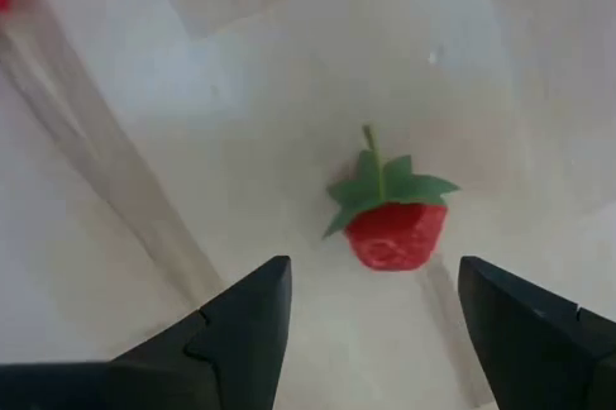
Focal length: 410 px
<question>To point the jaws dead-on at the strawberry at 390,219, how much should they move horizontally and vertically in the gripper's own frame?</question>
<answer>2 mm to the right and 8 mm up, roughly.</answer>
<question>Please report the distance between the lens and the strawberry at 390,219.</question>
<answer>It's roughly 123 mm from the lens.</answer>
